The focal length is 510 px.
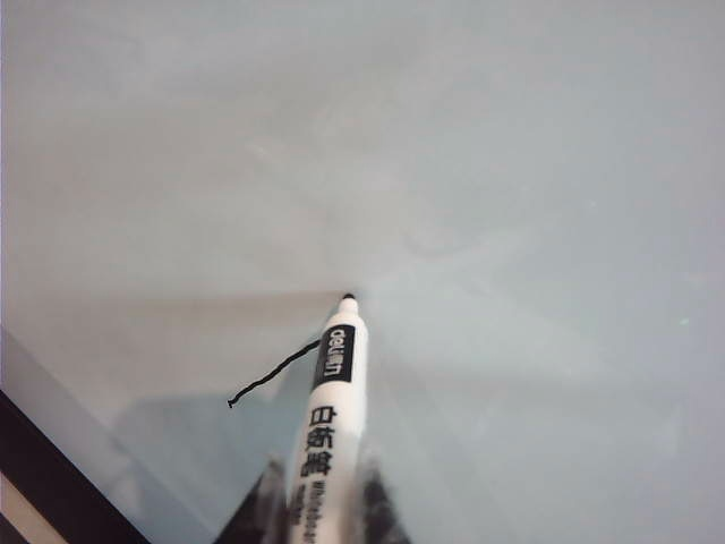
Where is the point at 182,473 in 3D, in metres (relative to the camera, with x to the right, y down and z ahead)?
(-0.115, 0.125, 0.319)

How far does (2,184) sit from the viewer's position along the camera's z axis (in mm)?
309

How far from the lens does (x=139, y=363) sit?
309 millimetres

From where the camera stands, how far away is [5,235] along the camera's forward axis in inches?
12.85

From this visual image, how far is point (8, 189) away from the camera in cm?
31.2

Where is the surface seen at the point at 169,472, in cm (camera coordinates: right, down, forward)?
(-12.5, 12.7, 32.5)

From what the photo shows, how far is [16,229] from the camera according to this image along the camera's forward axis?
1.063ft

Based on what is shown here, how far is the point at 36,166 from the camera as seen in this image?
310 millimetres

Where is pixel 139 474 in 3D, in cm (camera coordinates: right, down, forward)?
(-15.1, 13.5, 34.2)

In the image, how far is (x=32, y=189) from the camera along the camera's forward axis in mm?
314

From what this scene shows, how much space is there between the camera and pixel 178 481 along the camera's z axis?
0.324 metres

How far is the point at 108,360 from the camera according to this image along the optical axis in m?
0.319
